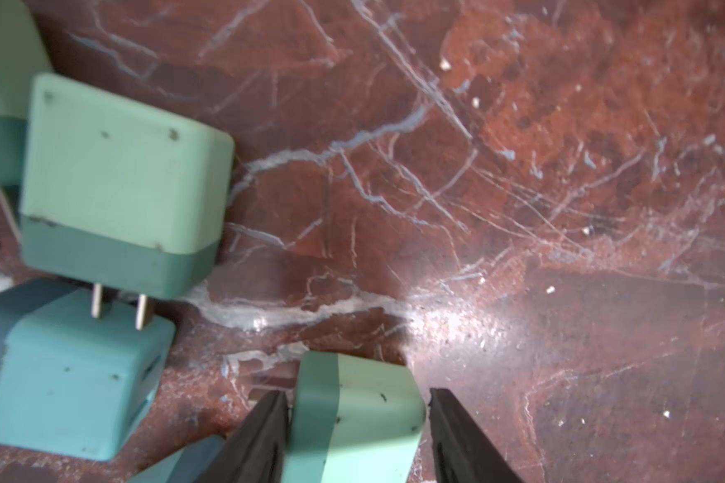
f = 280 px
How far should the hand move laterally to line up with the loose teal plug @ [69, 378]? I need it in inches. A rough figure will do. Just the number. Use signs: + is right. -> -3
